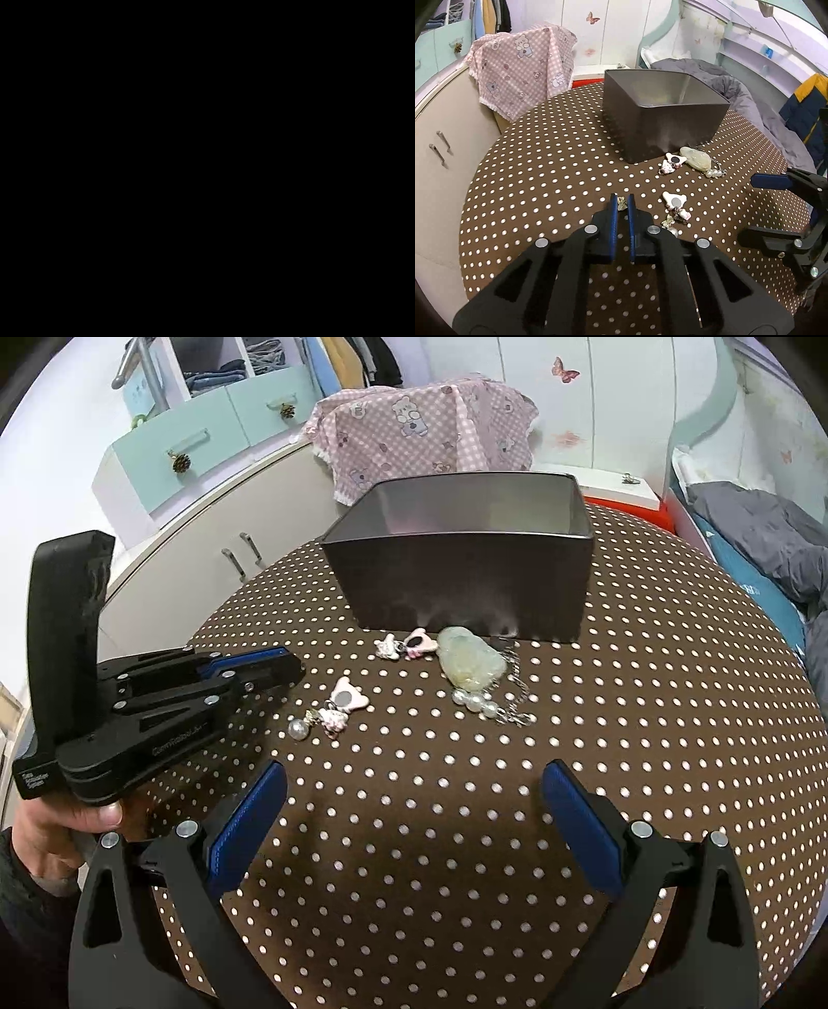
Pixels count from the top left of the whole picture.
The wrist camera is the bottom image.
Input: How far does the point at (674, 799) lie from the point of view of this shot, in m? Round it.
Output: roughly 0.10m
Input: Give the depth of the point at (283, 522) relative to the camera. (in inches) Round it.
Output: roughly 30in
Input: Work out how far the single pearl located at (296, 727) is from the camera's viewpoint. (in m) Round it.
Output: roughly 0.16m
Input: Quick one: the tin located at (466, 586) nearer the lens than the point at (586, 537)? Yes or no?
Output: no
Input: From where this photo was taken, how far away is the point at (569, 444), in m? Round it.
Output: roughly 1.03m
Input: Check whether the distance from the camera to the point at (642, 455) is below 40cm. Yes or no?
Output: no
